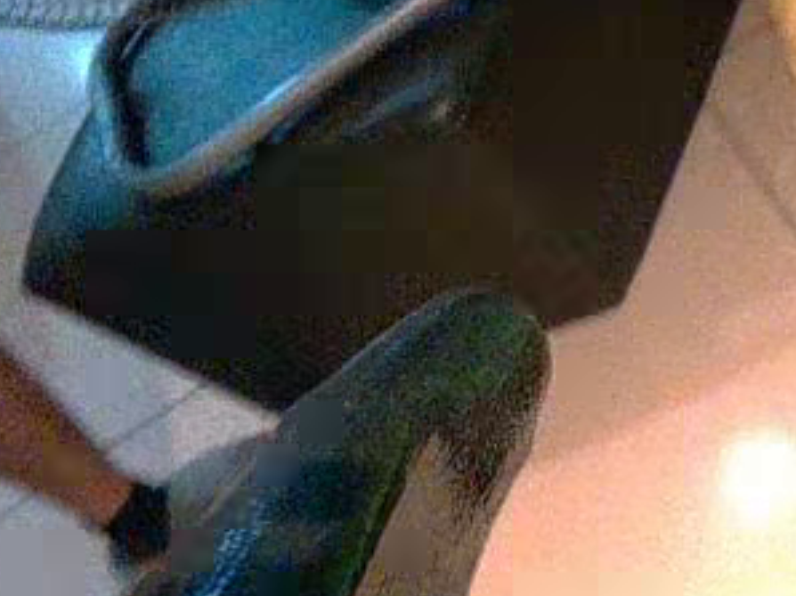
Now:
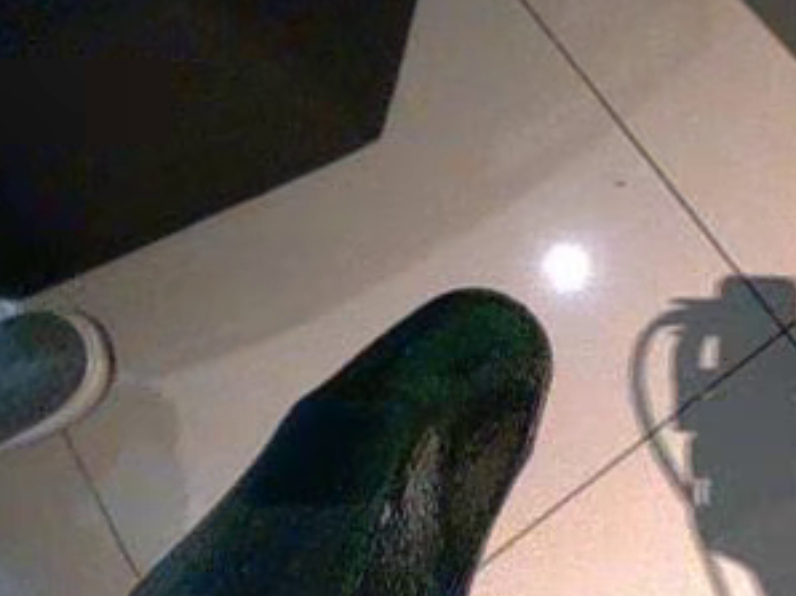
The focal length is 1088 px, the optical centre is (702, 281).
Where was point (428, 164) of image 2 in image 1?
[665, 335]
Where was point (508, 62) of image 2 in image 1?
[751, 248]
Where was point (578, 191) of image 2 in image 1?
out of view
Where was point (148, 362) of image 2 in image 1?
hidden
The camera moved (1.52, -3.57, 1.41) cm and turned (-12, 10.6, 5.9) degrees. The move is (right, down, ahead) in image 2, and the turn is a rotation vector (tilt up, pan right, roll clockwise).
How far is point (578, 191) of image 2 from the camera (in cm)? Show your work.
Match in image 1: out of view, so can't triangulate
Depth ≈ 81.1 cm
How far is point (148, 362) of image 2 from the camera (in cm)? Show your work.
Match in image 1: hidden, so can't triangulate
Depth ≈ 85.4 cm
